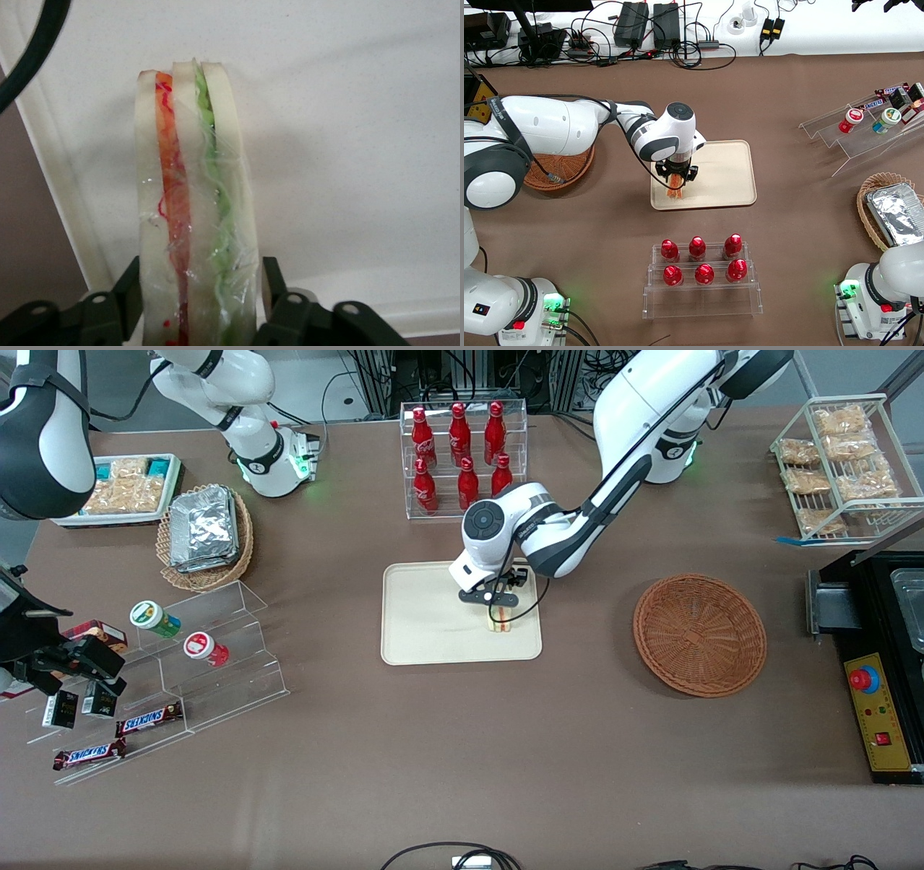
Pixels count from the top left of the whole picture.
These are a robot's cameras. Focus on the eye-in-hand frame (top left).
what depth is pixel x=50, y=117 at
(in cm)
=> 17.8 centimeters
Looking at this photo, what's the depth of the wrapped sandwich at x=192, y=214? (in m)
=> 0.124 meters
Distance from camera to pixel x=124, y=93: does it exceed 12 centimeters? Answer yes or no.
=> yes
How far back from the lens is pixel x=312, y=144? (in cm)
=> 17.5 centimeters
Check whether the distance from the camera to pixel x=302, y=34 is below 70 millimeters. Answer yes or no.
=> no
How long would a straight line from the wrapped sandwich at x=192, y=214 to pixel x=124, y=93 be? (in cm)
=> 9.1 centimeters
